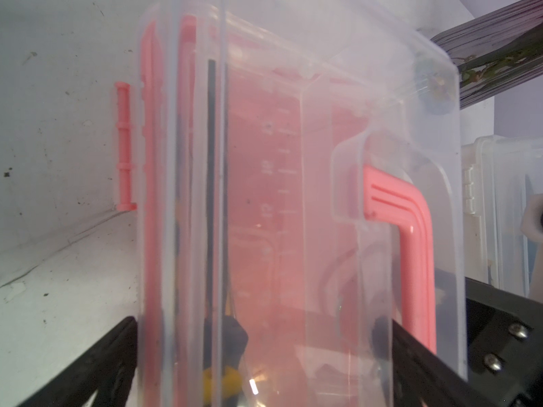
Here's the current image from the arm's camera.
the spot at (x=25, y=321) camera distance (meters)	0.121
sensor-to-spot at (x=12, y=366) distance (meters)	0.118
camera depth of the spot at (x=30, y=239) (meters)	0.122
shallower of the spot at (x=529, y=18) and the spot at (x=116, y=256)	spot at (x=116, y=256)
the spot at (x=48, y=208) depth (meters)	0.126
the spot at (x=15, y=284) distance from viewpoint (meters)	0.118
